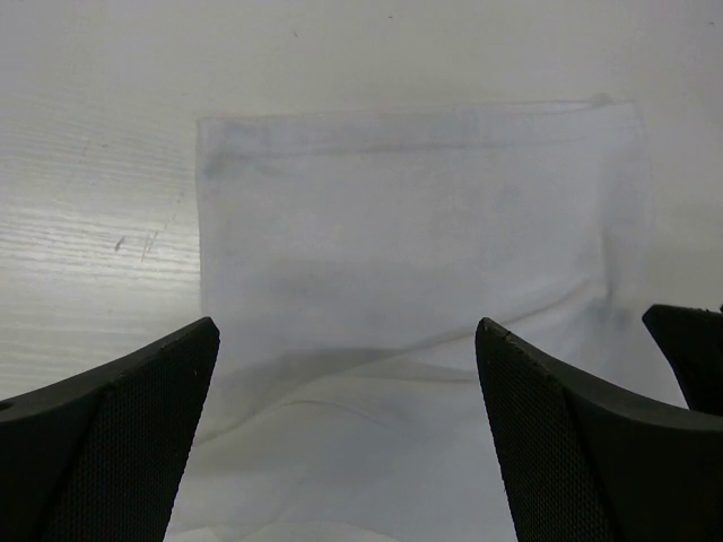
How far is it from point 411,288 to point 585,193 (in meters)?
0.157

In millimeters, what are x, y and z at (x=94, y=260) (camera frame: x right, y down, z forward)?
(-145, -8, 239)

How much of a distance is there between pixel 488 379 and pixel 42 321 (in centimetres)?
22.9

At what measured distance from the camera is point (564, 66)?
0.325 meters

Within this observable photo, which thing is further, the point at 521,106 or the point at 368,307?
the point at 521,106

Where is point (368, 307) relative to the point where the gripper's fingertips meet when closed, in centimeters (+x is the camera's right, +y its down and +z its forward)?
(1.1, 0.4, 13.1)

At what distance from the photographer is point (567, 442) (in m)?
0.081

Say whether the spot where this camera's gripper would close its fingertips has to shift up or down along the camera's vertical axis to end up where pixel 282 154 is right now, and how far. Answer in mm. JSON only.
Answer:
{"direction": "up", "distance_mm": 90}

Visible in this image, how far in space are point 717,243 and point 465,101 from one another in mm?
252

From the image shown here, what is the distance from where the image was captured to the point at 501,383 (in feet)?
0.389

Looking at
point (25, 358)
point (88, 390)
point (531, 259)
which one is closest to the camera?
point (88, 390)

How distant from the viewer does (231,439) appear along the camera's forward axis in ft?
0.841

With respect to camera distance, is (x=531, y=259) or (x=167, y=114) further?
(x=531, y=259)

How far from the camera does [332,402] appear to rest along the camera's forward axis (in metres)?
0.273

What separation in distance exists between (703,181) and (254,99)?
36.1 centimetres

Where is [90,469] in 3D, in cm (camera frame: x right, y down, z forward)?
(-4.9, 3.5, 7.9)

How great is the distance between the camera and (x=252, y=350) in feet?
0.855

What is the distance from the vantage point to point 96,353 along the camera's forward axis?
0.781 ft

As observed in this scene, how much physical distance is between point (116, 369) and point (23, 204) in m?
0.191

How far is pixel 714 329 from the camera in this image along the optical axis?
0.200 metres

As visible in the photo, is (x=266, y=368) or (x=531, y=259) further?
(x=531, y=259)

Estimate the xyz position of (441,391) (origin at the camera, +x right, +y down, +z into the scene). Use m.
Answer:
(0.053, 0.077, 0.293)

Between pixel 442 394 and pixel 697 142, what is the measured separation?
299 millimetres

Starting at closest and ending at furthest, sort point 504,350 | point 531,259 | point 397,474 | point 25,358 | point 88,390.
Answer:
point 88,390
point 504,350
point 25,358
point 397,474
point 531,259

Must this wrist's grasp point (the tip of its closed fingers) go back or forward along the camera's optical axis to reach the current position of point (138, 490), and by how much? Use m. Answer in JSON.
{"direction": "back", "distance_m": 0.054}

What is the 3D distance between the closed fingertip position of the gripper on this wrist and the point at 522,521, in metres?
0.076

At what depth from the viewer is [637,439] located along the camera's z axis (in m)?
0.060
